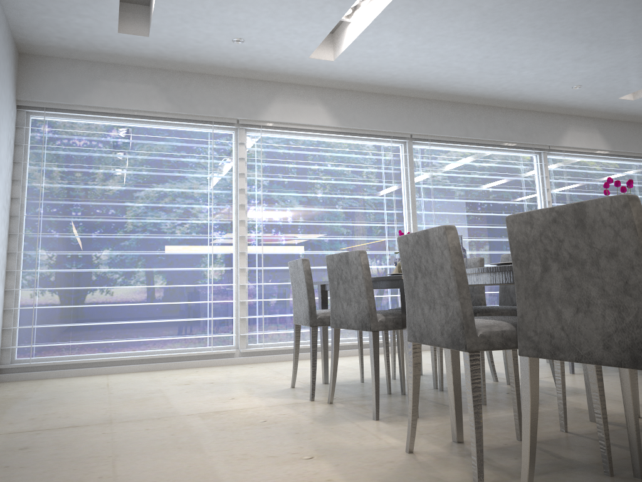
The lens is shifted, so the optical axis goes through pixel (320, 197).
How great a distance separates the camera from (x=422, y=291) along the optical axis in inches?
73.9

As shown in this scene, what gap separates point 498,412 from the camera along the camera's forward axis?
2.54 m

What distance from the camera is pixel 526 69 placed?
502 cm

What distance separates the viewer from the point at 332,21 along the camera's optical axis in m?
4.03

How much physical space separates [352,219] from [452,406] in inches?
131

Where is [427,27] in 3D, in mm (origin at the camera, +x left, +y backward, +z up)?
(-799, -4167, 1272)

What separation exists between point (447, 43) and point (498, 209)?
89.0 inches

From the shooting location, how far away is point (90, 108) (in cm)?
454

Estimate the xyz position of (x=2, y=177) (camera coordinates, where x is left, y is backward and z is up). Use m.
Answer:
(2.23, -3.88, 0.14)

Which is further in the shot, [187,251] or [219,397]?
[187,251]

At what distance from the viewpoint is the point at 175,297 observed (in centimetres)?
465

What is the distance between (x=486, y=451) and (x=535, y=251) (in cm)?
90

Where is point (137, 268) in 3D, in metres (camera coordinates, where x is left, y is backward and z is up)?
(1.49, -4.50, -0.58)

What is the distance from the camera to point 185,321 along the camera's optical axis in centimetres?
465

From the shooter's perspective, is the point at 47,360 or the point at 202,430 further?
the point at 47,360

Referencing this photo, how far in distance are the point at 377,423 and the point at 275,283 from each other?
2.55 metres

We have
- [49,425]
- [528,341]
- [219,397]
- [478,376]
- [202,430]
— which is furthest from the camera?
[219,397]

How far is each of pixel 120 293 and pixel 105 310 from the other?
174 millimetres

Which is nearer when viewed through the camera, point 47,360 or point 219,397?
point 219,397

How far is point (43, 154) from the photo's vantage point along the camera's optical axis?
447 cm

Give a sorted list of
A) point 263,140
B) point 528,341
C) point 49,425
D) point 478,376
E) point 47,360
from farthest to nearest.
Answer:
point 263,140 > point 47,360 > point 49,425 > point 478,376 > point 528,341

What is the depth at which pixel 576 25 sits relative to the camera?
4197 millimetres

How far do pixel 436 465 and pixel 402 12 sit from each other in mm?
3051
